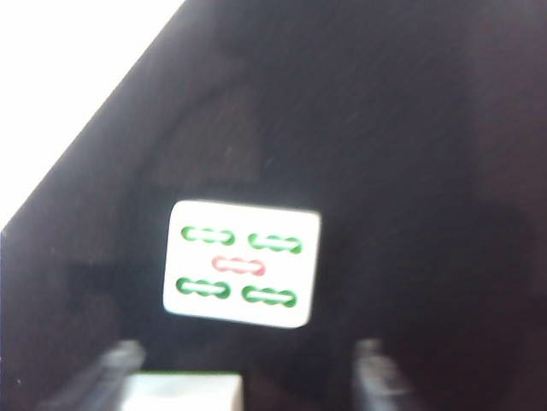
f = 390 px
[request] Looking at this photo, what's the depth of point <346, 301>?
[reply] 13.3 cm, roughly.
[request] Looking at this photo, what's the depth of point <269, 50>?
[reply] 13.2 cm, roughly.
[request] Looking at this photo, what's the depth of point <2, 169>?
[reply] 14.8 cm, roughly.
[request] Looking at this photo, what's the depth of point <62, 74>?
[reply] 14.3 cm, roughly.
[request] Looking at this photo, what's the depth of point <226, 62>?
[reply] 13.4 cm, roughly.
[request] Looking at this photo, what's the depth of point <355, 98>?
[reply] 12.9 cm, roughly.
